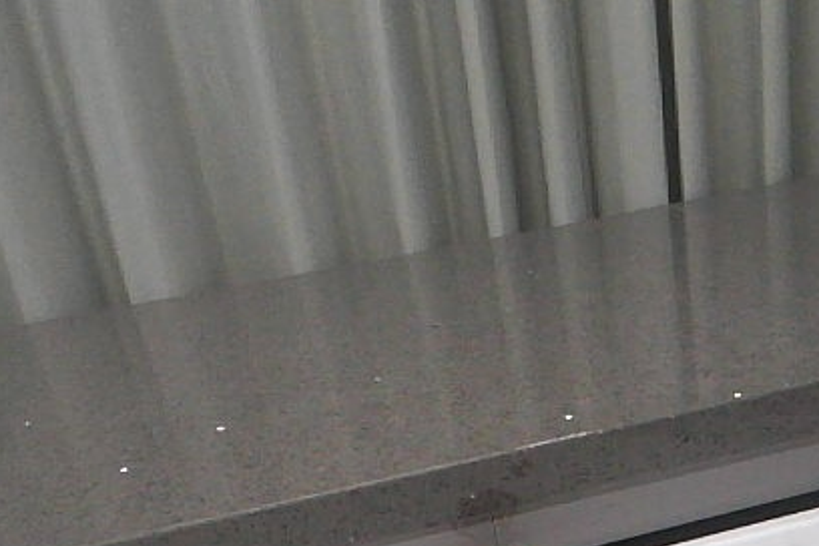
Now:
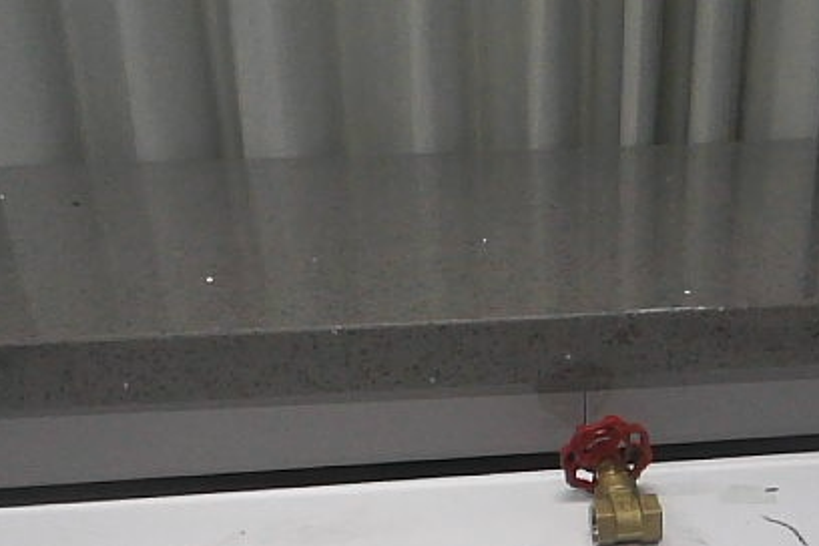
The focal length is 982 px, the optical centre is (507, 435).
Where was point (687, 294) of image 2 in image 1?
[569, 419]
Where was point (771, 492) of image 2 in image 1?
out of view
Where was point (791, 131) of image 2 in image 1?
[643, 198]
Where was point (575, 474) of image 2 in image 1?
out of view
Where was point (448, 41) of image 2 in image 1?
[311, 167]
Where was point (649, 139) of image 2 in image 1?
[515, 228]
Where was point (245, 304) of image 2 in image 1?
[164, 494]
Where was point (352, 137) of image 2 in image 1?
[233, 267]
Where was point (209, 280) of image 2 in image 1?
[124, 470]
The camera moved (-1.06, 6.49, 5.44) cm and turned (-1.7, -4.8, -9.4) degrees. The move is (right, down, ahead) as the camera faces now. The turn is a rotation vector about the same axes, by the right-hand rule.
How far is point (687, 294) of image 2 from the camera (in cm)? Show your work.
In image 1: (569, 419)
Lens distortion: small
Corrected for the turn = (569, 419) rotated by (1.7, 4.8, 9.4) degrees = (656, 407)
Parallax in y = 407 - 294 = 113 px
Pixels from centre = 407 - 435 = -28 px
Depth = (focal length * move down - pixels from centre * move ahead) / parallax = (982 * 6.49 - (-28) * 5.44) / 113 = (6373.18 - (-152.32)) / 113 = 6525.5 / 113 = 57.7 cm
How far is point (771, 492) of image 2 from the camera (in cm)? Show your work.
In image 1: out of view, so can't triangulate
Depth ≈ 55.5 cm
